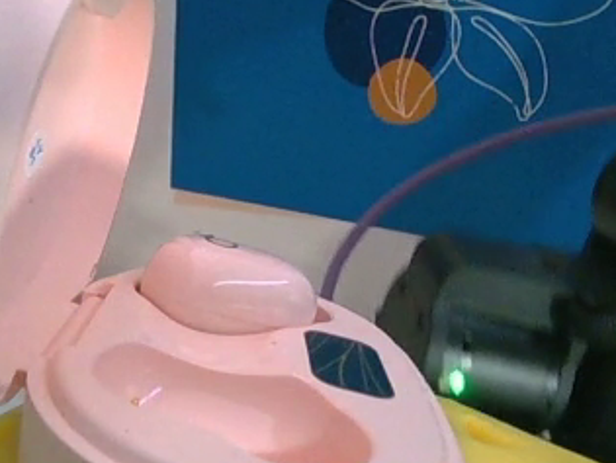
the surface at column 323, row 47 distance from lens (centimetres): 70.6
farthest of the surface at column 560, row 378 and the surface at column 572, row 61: surface at column 572, row 61
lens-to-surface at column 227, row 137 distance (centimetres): 76.5
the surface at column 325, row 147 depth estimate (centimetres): 73.9
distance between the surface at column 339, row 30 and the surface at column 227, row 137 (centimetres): 15.8
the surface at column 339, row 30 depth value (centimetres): 69.6
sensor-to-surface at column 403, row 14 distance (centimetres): 67.6
